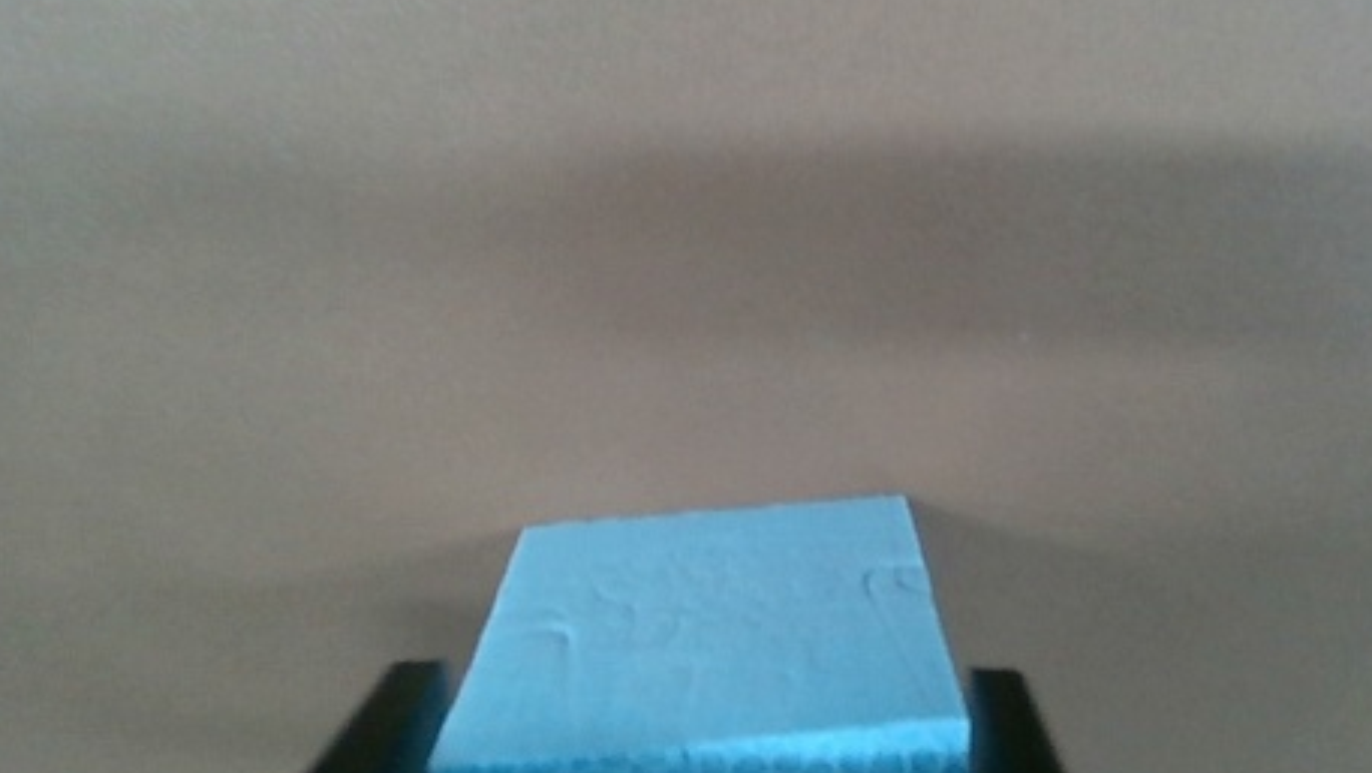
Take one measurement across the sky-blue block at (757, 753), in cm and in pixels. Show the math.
Actual span ≈ 5.8 cm
Endpoints: (434, 753), (964, 753)
Apparent span = 964 − 434 = 530 px
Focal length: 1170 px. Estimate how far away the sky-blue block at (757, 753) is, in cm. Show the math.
Depth = focal length × actual span / apparent span = 1170 × 5.8 / 530 = 12.8 cm
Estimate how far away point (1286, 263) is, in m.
0.174
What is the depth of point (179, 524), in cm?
17.5
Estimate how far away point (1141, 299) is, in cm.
17.4
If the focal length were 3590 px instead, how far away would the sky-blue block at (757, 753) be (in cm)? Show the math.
Depth = focal length × actual span / apparent span = 3590 × 5.8 / 530 = 39.3 cm
